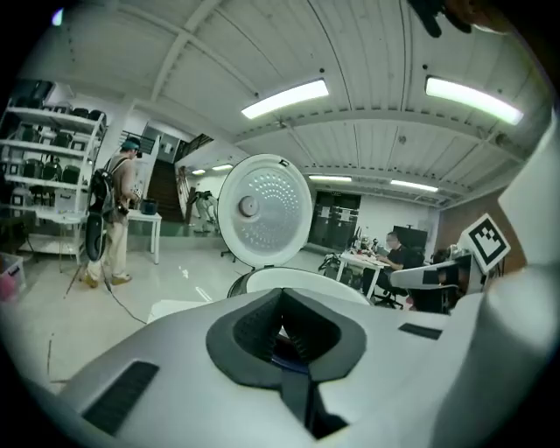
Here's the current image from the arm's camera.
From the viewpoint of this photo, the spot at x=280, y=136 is 8.6 ft away.
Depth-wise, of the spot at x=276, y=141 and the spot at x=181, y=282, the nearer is the spot at x=181, y=282.
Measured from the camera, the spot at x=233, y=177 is 0.8 ft away.
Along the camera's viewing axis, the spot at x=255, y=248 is 1.0 ft out.
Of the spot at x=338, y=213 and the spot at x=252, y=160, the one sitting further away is the spot at x=338, y=213.
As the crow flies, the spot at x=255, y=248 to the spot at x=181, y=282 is 6.0 ft.
